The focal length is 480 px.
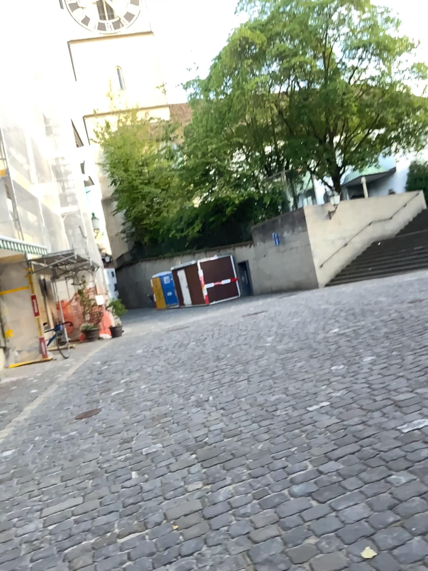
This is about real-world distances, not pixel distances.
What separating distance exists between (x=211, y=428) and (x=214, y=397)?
89cm

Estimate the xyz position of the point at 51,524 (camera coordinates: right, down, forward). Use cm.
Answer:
(-101, 153, 299)

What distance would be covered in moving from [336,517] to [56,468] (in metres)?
2.55

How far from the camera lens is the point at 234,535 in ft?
7.70

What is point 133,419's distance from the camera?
4.79 m

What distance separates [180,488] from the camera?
301cm

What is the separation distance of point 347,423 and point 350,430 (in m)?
0.12

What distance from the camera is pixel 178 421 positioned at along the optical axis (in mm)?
4383

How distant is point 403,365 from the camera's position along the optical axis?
4.26 metres

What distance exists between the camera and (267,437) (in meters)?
3.49

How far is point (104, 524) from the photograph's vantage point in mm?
2811

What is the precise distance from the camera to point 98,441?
435cm

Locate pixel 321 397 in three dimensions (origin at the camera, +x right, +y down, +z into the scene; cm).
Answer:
(91, 99, 403)

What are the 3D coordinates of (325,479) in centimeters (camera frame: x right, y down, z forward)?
(62, 111, 265)

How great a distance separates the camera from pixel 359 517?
7.31 ft
